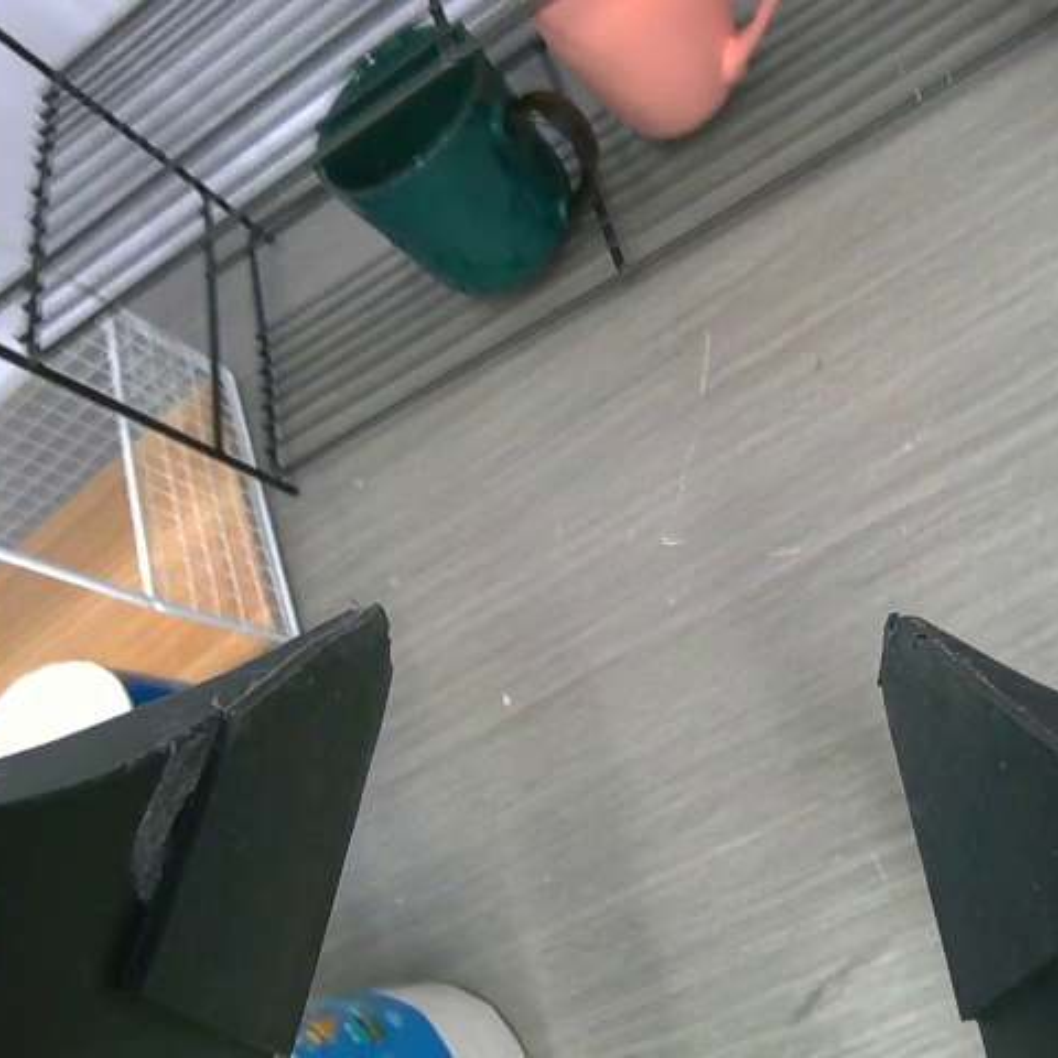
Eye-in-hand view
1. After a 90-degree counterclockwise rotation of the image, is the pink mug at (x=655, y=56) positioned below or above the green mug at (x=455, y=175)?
Above.
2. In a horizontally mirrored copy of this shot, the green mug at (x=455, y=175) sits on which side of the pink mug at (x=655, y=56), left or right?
Right.
